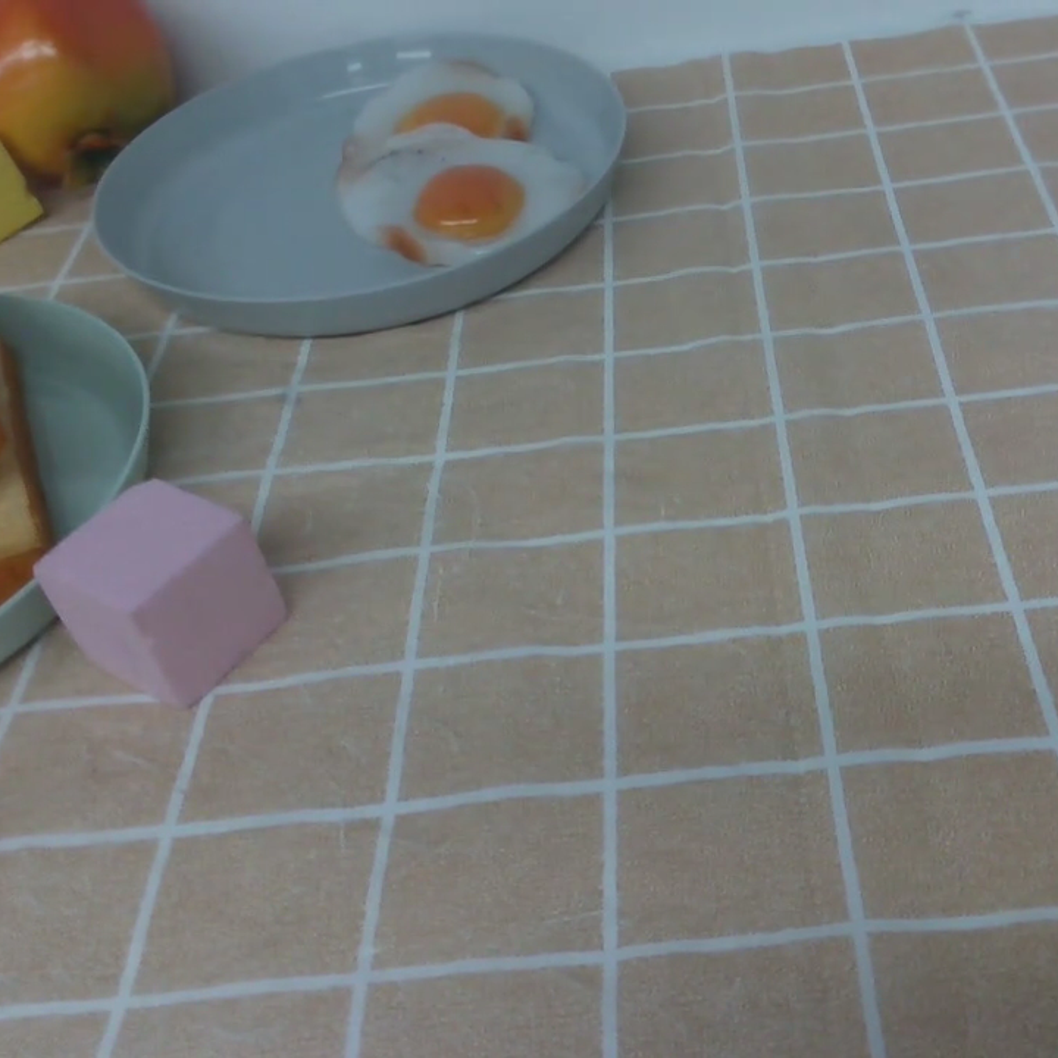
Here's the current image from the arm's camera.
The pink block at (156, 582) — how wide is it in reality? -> 5.1 cm
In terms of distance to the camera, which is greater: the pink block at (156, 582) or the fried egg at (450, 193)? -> The fried egg
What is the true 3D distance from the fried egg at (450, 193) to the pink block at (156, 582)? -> 20.7 cm
